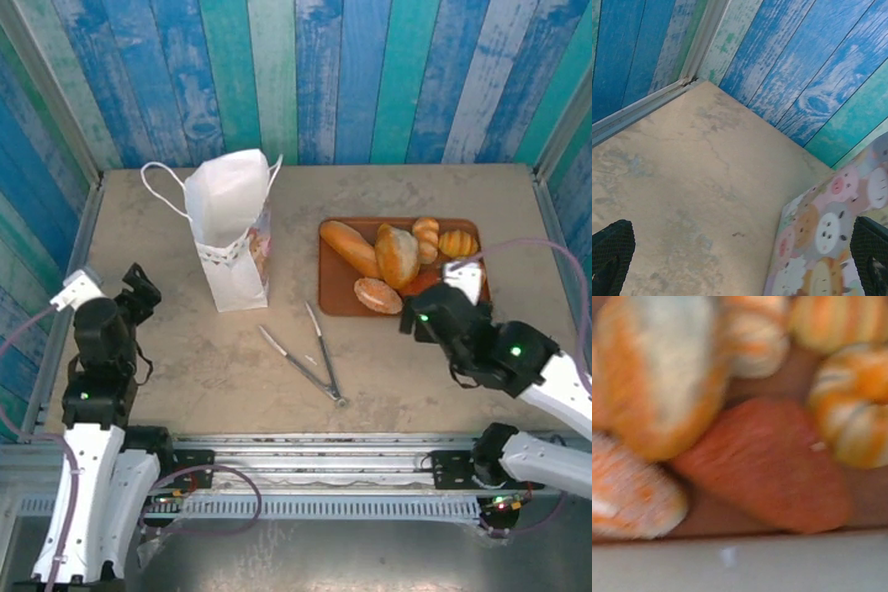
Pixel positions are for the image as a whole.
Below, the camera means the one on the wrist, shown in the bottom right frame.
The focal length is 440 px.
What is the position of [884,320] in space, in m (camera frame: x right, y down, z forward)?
(0.114, -0.099, 0.371)

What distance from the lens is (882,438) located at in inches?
12.20

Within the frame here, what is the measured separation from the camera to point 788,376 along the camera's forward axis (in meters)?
0.379

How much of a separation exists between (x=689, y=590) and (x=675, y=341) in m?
0.168

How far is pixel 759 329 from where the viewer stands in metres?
0.349

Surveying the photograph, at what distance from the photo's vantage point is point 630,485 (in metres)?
0.279

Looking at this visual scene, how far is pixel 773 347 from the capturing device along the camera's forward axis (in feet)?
1.155

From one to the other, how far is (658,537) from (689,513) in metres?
0.029

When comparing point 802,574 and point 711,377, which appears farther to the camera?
point 802,574

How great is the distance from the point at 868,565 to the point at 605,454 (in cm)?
19.6

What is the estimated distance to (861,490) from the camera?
33.3 cm

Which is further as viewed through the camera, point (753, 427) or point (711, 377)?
point (753, 427)

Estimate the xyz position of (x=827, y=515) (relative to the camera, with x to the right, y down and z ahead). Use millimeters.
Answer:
(58, 48, 297)

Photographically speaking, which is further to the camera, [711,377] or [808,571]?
[808,571]

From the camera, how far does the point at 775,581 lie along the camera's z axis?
0.990ft

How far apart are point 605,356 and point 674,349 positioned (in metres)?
0.047

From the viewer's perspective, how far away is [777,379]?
37.8cm
